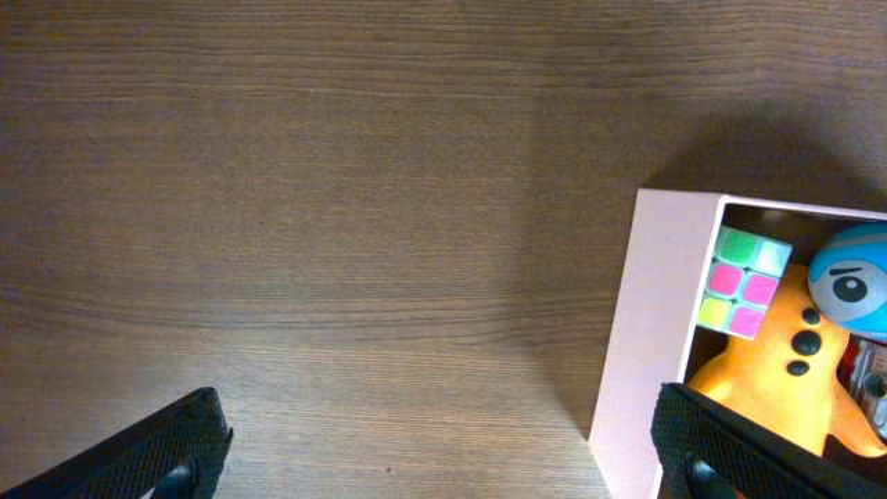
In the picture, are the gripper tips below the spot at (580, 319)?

yes

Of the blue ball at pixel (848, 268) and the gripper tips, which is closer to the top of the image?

the blue ball at pixel (848, 268)

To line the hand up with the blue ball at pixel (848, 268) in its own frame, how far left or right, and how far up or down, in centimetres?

20.8 centimetres right, 3.7 centimetres down

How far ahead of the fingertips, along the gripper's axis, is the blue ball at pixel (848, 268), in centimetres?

13.2 centimetres

